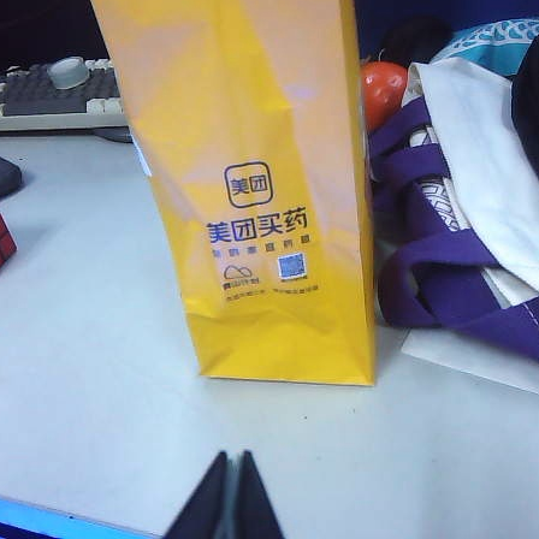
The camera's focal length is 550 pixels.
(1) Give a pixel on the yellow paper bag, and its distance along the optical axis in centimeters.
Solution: (242,166), 22.8 centimetres
